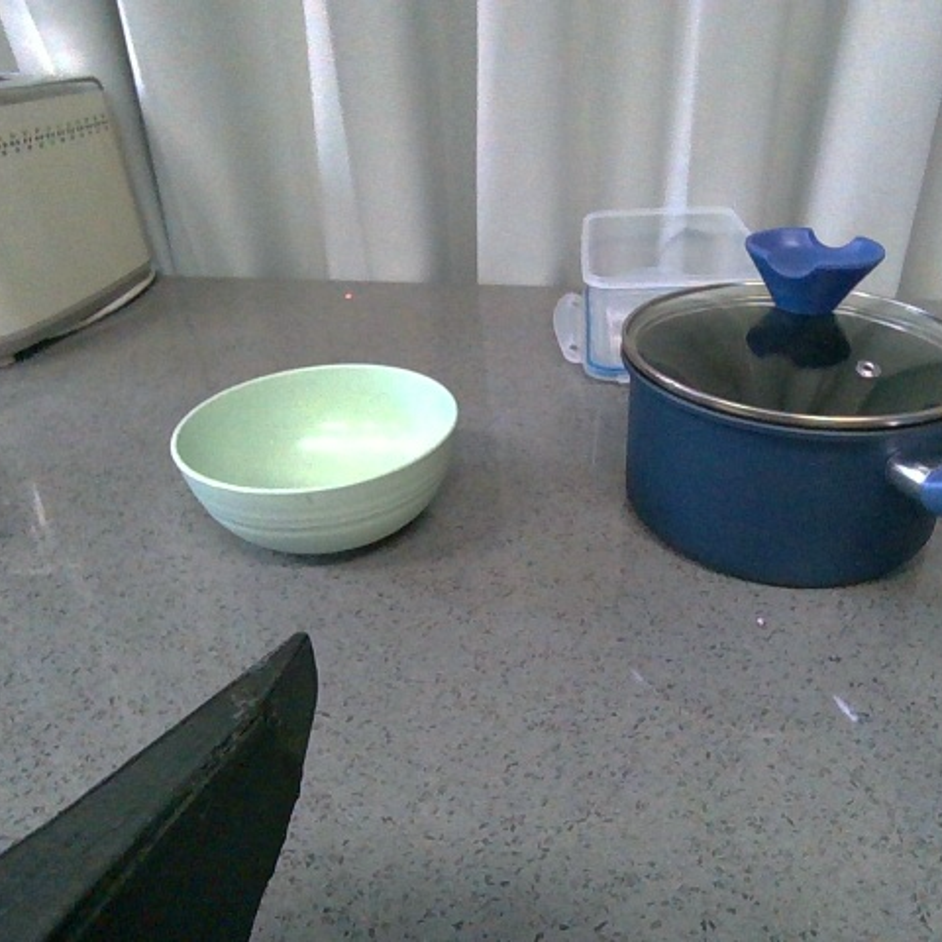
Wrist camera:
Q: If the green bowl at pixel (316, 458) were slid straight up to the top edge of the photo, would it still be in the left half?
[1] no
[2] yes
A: 2
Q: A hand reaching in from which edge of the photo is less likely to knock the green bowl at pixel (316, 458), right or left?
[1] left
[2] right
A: 2
